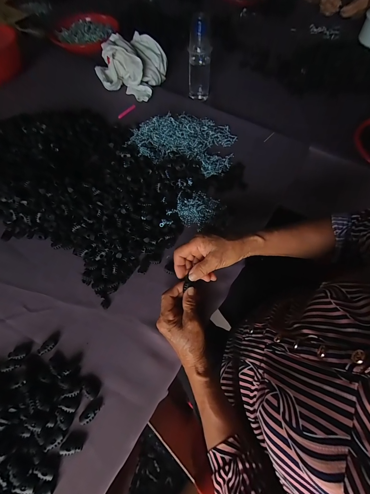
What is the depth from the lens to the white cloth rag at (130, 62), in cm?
67.5
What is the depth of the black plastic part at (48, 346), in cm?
37.0
